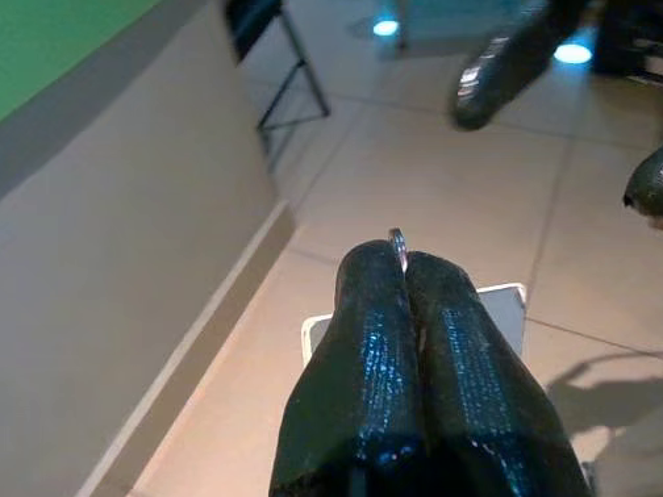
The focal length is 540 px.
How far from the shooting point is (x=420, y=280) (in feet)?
0.270

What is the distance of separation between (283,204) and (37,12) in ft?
2.069

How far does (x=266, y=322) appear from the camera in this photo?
1.048 meters

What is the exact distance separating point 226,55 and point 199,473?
2.246 feet

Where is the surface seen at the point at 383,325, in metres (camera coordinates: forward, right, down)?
(0.070, 0.007, 0.010)

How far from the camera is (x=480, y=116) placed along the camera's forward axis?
0.187m

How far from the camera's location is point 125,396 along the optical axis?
842mm

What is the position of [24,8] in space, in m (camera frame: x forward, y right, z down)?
(0.528, -0.299, -0.235)

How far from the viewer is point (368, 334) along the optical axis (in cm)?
6.9

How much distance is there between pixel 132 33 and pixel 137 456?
642mm

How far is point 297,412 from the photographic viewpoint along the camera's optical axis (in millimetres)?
66

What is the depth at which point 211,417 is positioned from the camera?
3.101 feet

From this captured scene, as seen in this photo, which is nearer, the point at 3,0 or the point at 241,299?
the point at 3,0

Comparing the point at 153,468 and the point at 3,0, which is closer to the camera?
the point at 3,0

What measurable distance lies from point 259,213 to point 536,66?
903 mm

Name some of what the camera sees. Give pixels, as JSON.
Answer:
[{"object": "key ring", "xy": [397, 243]}]

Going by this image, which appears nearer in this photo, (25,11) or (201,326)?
(25,11)

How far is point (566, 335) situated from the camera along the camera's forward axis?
3.021 feet
